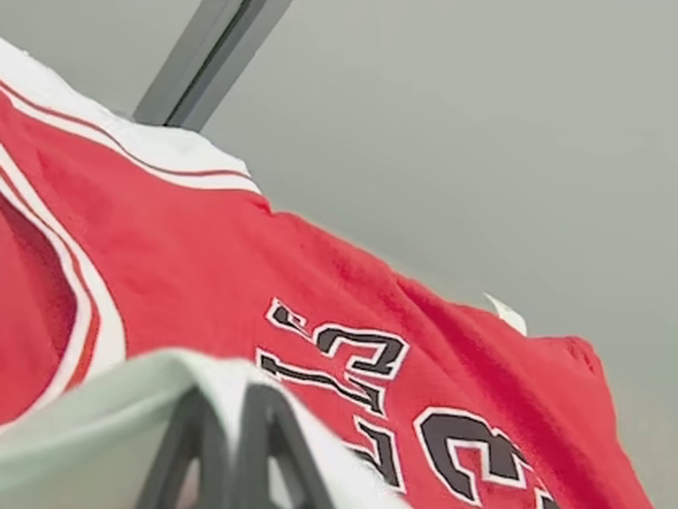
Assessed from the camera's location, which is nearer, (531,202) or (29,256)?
(29,256)

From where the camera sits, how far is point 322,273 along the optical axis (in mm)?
385

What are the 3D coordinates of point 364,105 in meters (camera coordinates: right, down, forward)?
(0.021, -0.135, 0.764)

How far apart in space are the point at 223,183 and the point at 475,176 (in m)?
0.501

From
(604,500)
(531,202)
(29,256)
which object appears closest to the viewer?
(29,256)

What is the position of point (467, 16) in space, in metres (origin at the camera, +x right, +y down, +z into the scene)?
(0.109, -0.203, 0.733)

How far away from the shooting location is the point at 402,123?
785mm

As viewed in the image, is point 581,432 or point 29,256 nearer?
point 29,256

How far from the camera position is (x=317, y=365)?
12.30 inches

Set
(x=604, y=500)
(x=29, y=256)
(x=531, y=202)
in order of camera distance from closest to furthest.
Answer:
(x=29, y=256)
(x=604, y=500)
(x=531, y=202)

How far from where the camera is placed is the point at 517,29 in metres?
0.752

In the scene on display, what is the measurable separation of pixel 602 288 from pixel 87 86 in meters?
0.641

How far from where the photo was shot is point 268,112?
2.444 ft

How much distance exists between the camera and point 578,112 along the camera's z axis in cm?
82.4

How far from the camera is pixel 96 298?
247mm

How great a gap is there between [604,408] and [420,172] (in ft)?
1.346

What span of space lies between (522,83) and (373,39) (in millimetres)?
156

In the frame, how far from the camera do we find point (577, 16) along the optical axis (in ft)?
2.486

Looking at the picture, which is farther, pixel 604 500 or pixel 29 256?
pixel 604 500

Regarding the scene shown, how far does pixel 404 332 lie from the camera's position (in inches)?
15.27

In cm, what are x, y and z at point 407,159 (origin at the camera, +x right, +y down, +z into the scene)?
(6.6, -9.1, 81.2)

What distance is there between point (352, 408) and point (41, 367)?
0.423 ft

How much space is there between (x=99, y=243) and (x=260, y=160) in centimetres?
50.2
